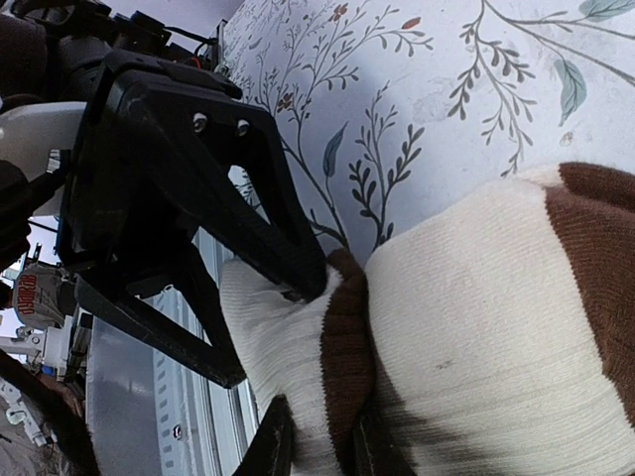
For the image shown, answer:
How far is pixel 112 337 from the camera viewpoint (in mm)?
366

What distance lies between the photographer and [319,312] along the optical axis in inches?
3.54

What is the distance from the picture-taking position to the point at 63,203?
112 mm

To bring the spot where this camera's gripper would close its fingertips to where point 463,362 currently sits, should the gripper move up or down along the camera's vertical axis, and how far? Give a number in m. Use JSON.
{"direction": "up", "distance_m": 0.021}

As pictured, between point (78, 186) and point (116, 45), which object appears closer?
point (78, 186)

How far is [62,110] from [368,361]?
12.9 centimetres

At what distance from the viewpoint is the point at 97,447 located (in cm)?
34.0

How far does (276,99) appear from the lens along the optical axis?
0.218 meters

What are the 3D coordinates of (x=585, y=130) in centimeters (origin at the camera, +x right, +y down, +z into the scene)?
(7.7, -3.0, 7.3)

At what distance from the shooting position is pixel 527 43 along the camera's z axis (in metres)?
0.093

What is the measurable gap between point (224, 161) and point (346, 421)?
0.096m

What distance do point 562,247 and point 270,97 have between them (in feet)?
0.689

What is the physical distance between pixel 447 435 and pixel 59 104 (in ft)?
0.518

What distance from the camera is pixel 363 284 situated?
0.102 meters

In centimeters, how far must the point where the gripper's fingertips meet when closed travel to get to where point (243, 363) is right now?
2.8

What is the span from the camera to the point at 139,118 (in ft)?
0.271

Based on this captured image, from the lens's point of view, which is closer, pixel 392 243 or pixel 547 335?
pixel 547 335

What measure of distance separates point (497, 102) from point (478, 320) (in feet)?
0.240

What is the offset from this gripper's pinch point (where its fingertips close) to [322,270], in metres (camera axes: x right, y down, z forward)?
(0.000, -0.042, 0.010)

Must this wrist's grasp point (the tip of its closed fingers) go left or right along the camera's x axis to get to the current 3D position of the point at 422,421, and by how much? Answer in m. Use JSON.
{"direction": "right", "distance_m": 0.026}

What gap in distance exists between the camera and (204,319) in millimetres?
135

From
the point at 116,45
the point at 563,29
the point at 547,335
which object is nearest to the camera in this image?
the point at 547,335

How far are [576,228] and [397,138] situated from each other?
0.260 feet

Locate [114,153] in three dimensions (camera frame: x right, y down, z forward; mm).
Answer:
(-65, -26, 92)

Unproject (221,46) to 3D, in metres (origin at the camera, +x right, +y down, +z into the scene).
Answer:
(-0.137, -0.269, 0.415)

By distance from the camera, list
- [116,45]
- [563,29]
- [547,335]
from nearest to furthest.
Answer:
[547,335], [563,29], [116,45]

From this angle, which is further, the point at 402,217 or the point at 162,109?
the point at 402,217
